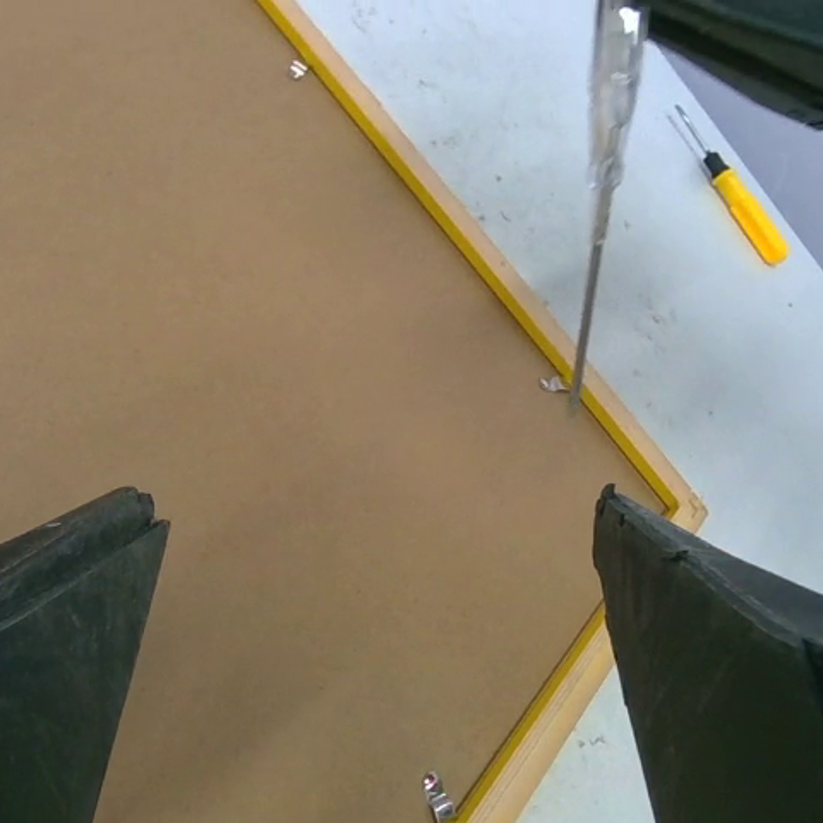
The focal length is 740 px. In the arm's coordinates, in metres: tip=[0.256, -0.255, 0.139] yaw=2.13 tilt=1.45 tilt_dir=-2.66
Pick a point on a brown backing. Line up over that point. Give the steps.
Brown backing: pixel (71, 273)
Spot straight below the gripper: (195, 638)
Offset right in the image ~ -0.067 m
Offset up in the image ~ 0.121 m
Image right, in the arm's axes = (cos(yaw), sin(yaw)) = (cos(2.13), sin(2.13)) = (-0.531, 0.848)
Image up, in the arm's axes = (-sin(yaw), cos(yaw)) = (-0.848, -0.531)
Move = offset right * image right + offset up * image up = -0.067 * (-0.531, 0.848) + 0.121 * (-0.848, -0.531) = (-0.067, -0.121) m
Goal = tip + move = (0.256, -0.255) + (-0.067, -0.121) = (0.189, -0.376) m
Length of the move = sqrt((-0.067)**2 + (-0.121)**2) = 0.138 m
Lined up already (within 0.02 m)? 0.138 >= 0.02, so no
